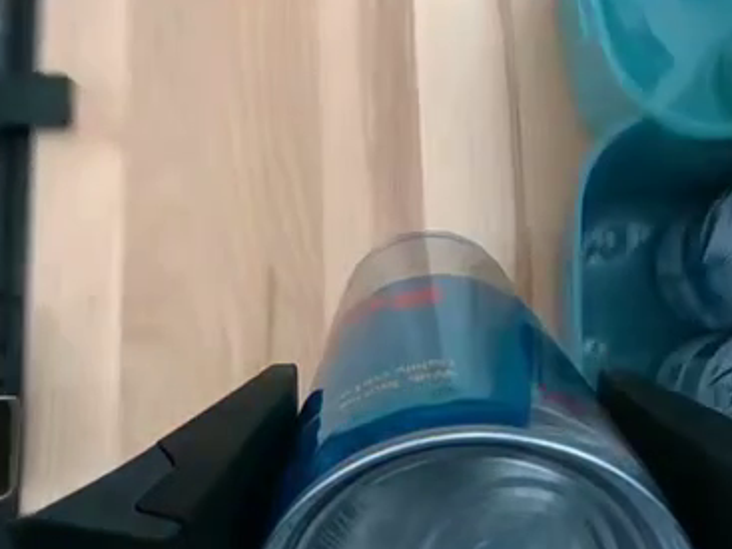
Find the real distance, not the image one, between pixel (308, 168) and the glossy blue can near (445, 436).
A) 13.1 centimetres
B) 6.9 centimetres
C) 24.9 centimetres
C)
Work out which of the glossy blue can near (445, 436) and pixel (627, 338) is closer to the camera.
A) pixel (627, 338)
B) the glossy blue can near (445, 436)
B)
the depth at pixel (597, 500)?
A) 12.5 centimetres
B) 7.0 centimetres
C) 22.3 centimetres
B)
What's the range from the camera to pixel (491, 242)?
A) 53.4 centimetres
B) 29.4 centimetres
B)
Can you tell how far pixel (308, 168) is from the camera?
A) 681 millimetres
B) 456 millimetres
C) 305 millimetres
C)
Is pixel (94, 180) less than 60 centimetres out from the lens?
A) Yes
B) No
A)
